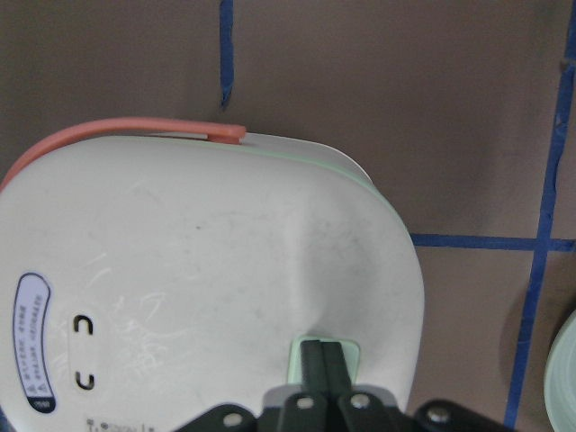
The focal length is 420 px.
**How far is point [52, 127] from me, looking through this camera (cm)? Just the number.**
33.4

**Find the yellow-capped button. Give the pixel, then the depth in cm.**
Yellow-capped button not visible

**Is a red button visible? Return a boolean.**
False

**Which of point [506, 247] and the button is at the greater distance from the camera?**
point [506, 247]

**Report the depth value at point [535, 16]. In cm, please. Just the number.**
28.1

